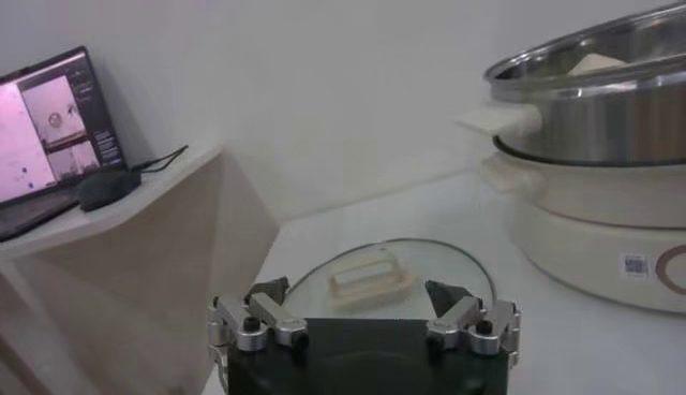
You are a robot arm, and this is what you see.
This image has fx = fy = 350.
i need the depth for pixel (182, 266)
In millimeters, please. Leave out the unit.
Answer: 858
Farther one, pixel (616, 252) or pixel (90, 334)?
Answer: pixel (90, 334)
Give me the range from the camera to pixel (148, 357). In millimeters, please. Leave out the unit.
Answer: 987
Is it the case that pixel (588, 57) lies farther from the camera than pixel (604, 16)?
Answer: no
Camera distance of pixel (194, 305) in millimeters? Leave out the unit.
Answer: 900
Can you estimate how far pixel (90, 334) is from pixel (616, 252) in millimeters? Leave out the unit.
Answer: 1201
